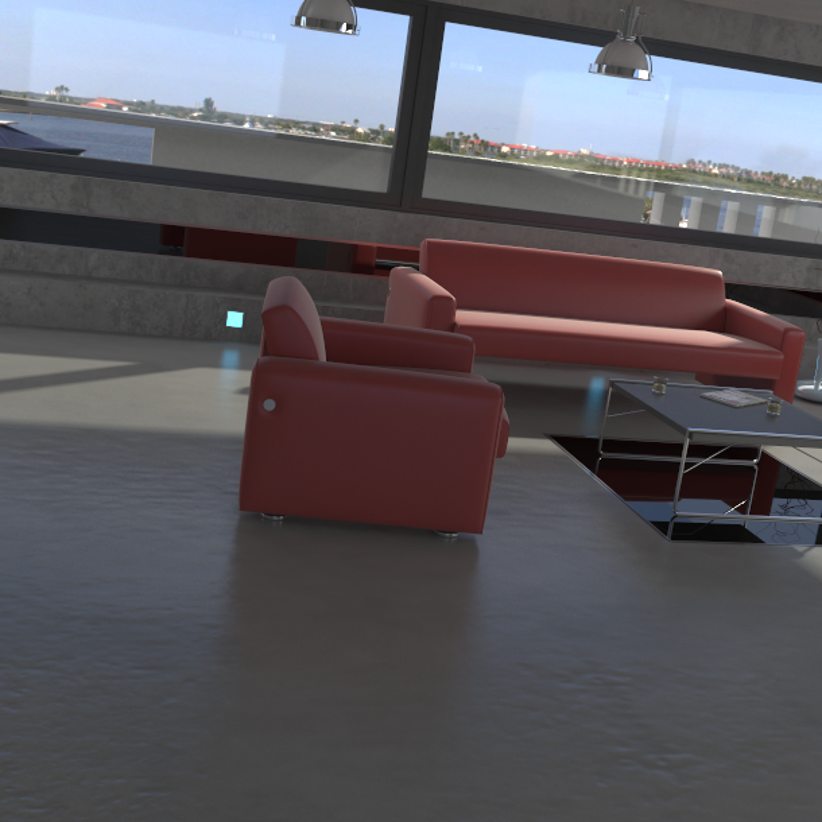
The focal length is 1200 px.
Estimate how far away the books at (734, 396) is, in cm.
654.2
